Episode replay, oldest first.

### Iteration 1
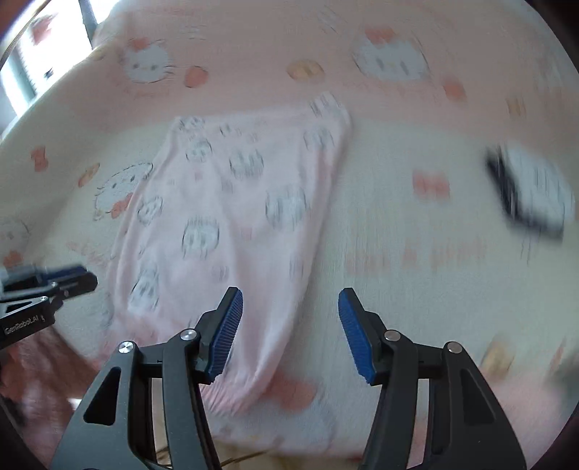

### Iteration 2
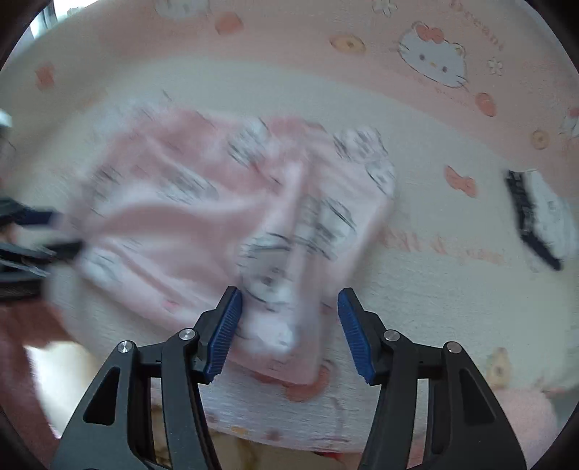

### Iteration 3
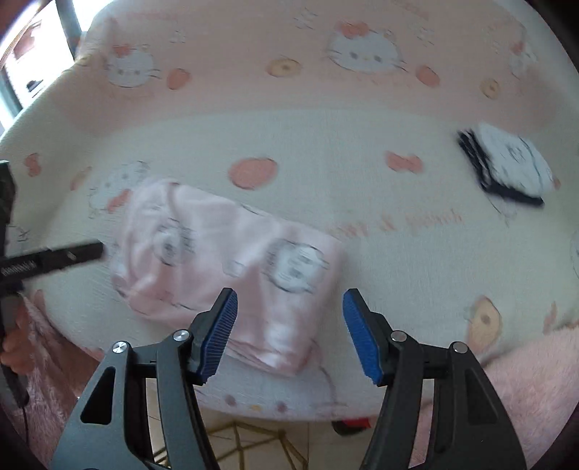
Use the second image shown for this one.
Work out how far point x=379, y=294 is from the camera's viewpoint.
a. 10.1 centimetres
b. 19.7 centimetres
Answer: b. 19.7 centimetres
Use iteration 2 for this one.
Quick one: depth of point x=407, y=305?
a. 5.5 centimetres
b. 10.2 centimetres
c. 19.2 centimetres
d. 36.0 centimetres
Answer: c. 19.2 centimetres
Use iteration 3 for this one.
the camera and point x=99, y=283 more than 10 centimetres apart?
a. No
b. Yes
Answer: b. Yes
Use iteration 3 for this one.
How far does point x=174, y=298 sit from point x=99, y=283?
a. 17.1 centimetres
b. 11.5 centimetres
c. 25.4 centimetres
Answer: a. 17.1 centimetres
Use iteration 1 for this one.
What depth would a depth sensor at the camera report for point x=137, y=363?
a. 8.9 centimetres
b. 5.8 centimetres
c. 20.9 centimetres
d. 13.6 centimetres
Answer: b. 5.8 centimetres
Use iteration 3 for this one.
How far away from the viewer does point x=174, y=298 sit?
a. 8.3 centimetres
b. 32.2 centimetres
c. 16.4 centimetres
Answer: c. 16.4 centimetres
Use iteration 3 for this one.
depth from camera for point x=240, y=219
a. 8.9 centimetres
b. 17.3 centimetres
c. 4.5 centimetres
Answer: b. 17.3 centimetres
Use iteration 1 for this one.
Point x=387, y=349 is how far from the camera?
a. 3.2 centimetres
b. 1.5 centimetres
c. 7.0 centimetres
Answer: c. 7.0 centimetres
